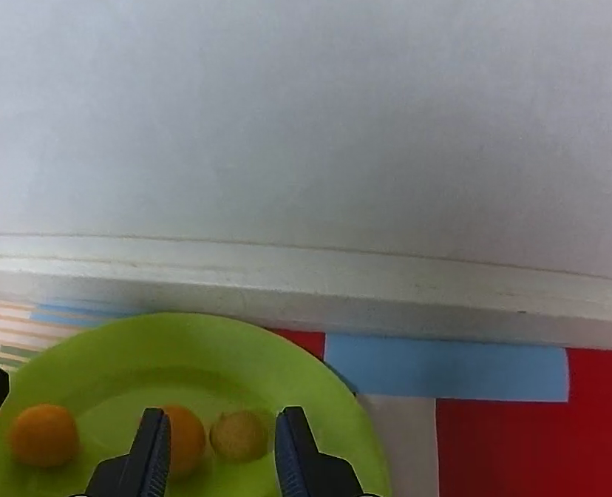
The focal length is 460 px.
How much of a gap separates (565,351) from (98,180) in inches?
11.76

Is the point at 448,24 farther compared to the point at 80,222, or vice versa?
the point at 80,222

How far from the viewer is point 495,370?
9.72 inches

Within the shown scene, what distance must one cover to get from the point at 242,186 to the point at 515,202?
0.144m

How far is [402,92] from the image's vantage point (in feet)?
0.641

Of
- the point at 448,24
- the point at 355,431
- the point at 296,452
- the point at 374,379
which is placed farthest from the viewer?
the point at 374,379

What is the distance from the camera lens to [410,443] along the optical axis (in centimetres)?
21.9

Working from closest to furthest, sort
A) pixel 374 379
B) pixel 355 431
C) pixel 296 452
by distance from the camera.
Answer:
pixel 296 452 → pixel 355 431 → pixel 374 379

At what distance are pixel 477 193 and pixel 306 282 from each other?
0.105 meters

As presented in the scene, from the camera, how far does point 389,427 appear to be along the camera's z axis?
226 mm

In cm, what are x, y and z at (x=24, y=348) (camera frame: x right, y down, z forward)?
(-18.0, 6.2, 24.7)

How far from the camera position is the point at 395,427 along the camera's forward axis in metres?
0.226

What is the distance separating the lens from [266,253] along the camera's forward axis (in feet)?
0.834

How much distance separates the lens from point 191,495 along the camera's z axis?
0.185 metres

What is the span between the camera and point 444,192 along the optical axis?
224 mm

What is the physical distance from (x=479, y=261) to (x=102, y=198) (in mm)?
217

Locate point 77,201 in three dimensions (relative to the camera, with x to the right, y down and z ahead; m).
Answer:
(-0.131, -0.030, 0.241)

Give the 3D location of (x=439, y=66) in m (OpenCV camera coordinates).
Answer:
(0.062, -0.081, 0.186)

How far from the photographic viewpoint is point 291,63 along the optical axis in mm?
191

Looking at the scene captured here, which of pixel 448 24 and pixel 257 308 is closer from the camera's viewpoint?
pixel 448 24

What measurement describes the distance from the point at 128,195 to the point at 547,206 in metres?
0.230

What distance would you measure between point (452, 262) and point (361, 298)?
5.7 cm

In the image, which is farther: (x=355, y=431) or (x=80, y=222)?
(x=80, y=222)
